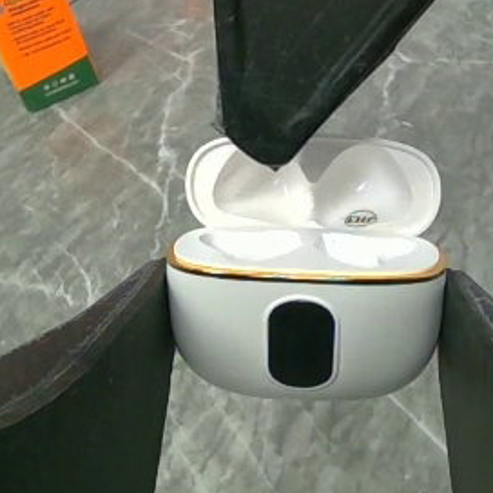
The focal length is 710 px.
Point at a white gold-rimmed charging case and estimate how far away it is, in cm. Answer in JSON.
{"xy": [305, 290], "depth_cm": 12.7}
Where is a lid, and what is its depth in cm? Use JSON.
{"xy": [354, 185], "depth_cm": 14.5}
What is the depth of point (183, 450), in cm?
36.6
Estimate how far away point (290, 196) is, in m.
0.15
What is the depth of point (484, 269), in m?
0.43
